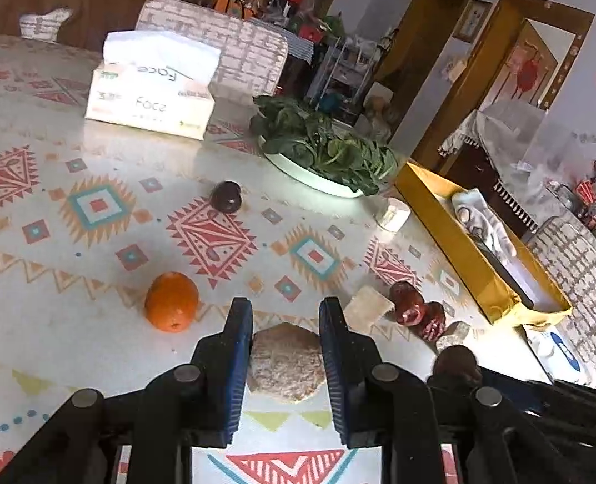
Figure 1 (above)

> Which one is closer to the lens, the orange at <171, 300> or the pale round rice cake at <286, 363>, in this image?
The pale round rice cake
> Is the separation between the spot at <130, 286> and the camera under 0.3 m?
Yes
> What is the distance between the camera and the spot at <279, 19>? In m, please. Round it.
2.38 m
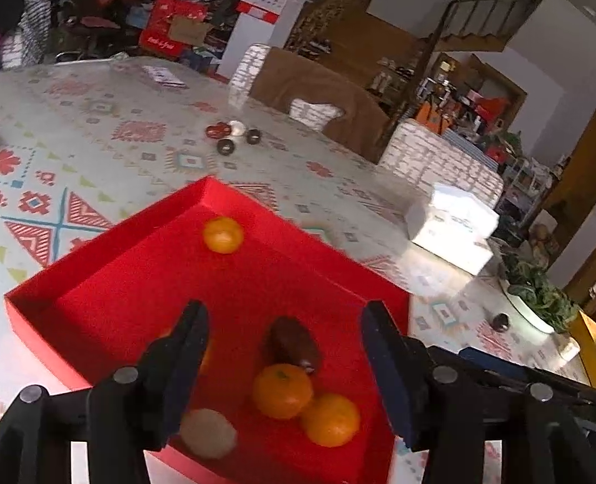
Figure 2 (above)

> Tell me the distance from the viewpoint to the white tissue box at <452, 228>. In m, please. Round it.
0.47 m
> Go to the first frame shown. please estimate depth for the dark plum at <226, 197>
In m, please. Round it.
0.27 m
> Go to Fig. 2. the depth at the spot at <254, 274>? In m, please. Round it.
0.29 m
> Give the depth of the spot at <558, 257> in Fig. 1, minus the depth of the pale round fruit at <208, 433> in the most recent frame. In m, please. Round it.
0.47 m
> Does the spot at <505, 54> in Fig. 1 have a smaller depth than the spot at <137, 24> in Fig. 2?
Yes
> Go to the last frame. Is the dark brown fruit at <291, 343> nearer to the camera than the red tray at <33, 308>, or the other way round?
The red tray
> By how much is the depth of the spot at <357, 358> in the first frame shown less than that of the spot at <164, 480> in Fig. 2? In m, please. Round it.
0.04 m
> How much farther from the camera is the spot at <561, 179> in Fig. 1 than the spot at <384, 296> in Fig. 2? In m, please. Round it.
0.95 m
